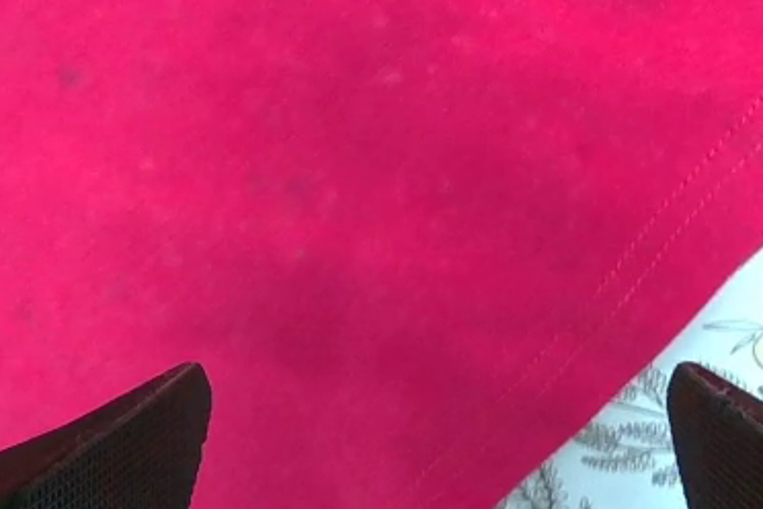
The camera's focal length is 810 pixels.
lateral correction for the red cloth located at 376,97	Left
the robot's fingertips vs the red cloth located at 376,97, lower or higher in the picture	Lower
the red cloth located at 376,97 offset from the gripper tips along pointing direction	7 centimetres
